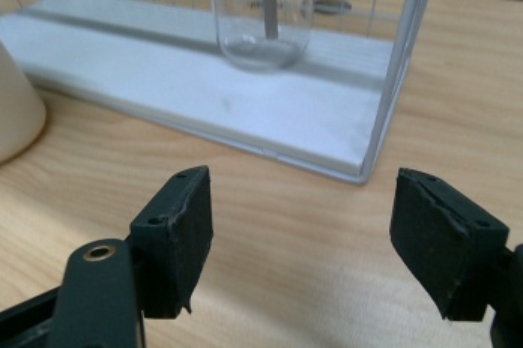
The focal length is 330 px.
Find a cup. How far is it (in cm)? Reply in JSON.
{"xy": [262, 26], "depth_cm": 21.5}
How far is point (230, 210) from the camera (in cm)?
17.9
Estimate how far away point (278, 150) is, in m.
0.196
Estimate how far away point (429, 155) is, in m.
0.203
